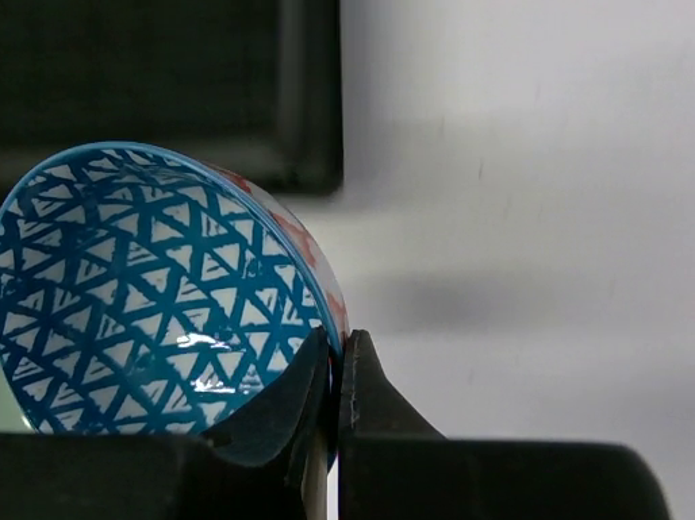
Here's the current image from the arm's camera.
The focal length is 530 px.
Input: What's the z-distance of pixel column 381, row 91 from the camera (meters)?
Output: 0.339m
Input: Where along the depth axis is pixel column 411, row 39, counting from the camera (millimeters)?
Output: 341mm
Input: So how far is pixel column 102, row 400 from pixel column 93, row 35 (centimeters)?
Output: 25.9cm
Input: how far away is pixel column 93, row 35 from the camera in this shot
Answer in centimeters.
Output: 33.9cm
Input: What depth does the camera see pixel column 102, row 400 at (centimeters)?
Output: 17.8cm
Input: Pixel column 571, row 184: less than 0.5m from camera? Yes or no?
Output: yes
